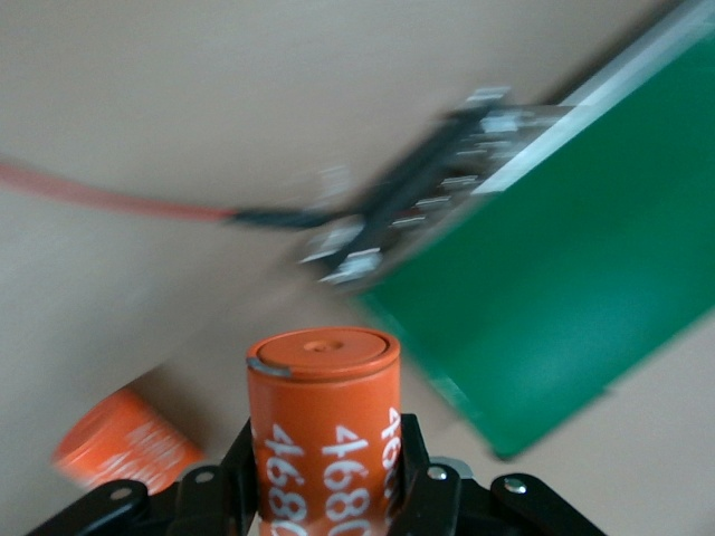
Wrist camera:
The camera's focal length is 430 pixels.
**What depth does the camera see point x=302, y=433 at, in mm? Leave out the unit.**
112

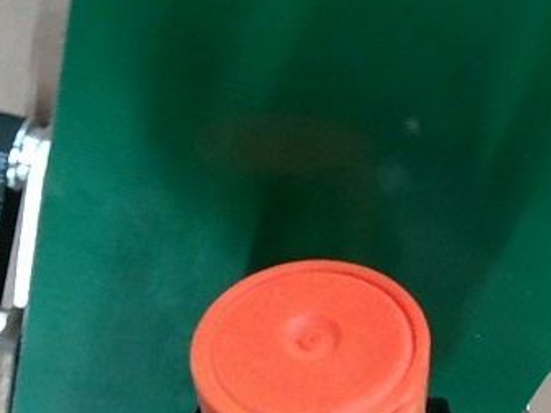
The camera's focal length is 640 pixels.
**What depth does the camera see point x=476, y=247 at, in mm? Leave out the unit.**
158

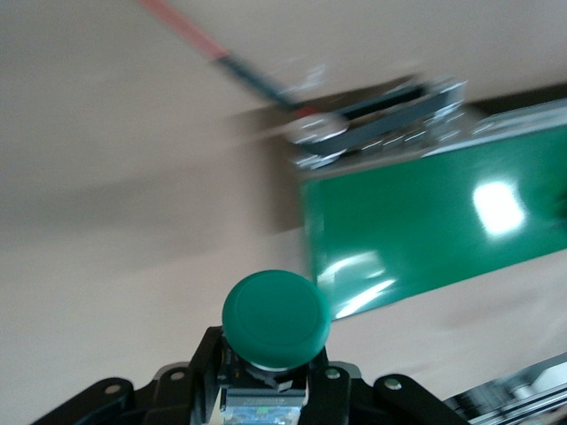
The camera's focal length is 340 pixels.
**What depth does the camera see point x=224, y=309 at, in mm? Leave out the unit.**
120

